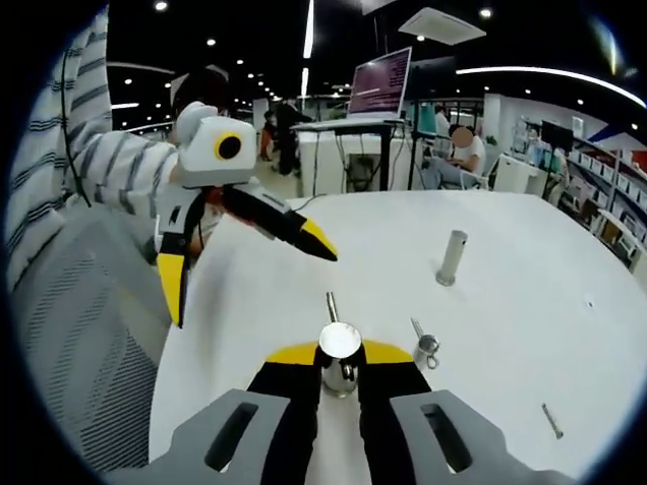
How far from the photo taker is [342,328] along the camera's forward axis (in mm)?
100

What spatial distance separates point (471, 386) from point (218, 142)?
0.972 feet

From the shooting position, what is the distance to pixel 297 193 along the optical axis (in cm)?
277.6

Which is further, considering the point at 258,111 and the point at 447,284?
the point at 258,111

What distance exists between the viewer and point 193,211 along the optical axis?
0.544ft

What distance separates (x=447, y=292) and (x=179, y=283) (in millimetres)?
253

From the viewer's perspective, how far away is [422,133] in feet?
4.725

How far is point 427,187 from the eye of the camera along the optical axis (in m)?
1.879

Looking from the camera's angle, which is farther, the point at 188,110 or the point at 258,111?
the point at 258,111

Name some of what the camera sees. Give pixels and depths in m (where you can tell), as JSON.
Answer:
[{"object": "cotter pin", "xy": [331, 305]}, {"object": "upright metal pin", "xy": [341, 338], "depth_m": 0.097}]

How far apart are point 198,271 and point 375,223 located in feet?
0.951

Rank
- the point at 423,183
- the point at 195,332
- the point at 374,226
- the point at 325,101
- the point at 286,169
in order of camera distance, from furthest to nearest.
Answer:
the point at 325,101 > the point at 286,169 > the point at 423,183 > the point at 374,226 > the point at 195,332

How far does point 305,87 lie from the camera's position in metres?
4.255

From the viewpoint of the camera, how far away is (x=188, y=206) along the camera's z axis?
0.155 meters

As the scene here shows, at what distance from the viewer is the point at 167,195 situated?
0.156m

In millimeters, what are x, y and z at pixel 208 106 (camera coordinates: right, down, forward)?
(-118, -137, 162)

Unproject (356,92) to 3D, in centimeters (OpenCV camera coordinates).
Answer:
(11.9, -57.9, 67.5)

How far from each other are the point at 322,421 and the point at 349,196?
43.1 cm
